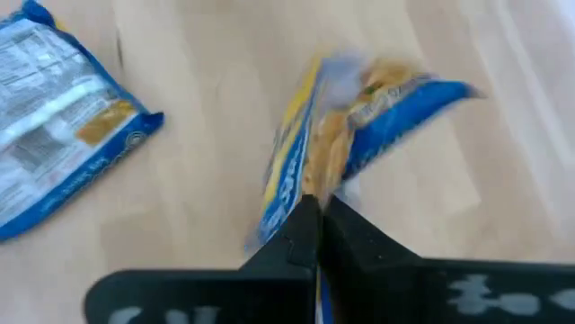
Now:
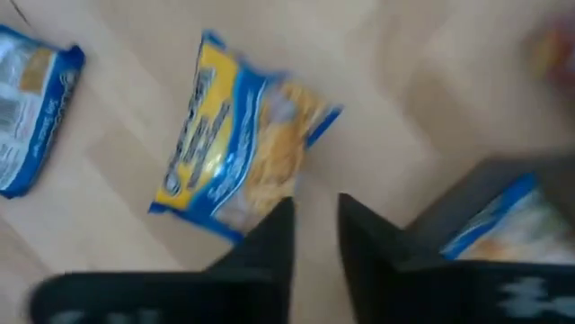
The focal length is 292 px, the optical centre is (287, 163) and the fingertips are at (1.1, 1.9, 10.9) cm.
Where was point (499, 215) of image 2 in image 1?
out of view
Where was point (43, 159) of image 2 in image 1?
[51, 216]
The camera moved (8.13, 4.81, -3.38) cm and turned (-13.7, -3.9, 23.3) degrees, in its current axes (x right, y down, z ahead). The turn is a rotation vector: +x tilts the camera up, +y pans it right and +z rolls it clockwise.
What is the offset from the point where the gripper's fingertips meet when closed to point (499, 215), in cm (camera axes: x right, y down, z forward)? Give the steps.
Same point in image 1: out of view, so can't triangulate
Depth by eye ≈ 17.9 cm
Right of the camera ≈ 13.2 cm
Down from the camera ≈ 3.2 cm
Offset = (right, down, depth) − fingertips = (13.2, 3.2, 17.9) − (1.1, 1.9, 10.9) = (12.1, 1.3, 7.0) cm
Between the fingers? no
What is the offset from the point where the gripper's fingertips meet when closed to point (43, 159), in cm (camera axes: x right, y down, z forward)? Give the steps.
Same point in image 1: (51, 216)
Lens distortion: small
Without the rotation = (51, 216) rotated by (13.7, 3.9, -23.3) degrees = (114, 223)
Shift in x = 114 − 43 = 71 px
Pixels from centre = 114 − 287 = -173 px
Depth = (focal length × move right − pixels from centre × move ahead) ÷ shift = (292 × 8.13 − (-173) × (-3.38)) ÷ 71 = (2373.96 − 584.74) ÷ 71 = 1789.22 ÷ 71 = 25.2 cm
Right of the camera ≈ -21.4 cm
Down from the camera ≈ -0.3 cm
Offset = (right, down, depth) − fingertips = (-21.4, -0.3, 25.2) − (1.1, 1.9, 10.9) = (-22.5, -2.2, 14.3) cm
Between the fingers? no
